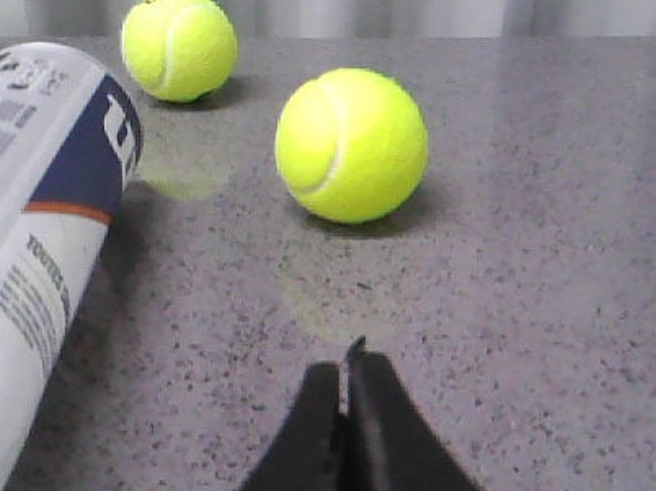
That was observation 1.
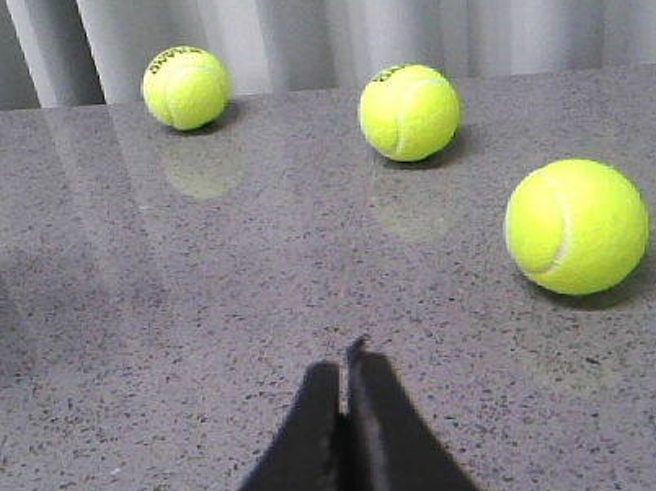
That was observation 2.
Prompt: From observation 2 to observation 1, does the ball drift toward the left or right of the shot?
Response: left

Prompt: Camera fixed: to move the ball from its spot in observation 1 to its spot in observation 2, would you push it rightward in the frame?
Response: yes

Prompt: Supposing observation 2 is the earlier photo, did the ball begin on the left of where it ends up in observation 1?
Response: no

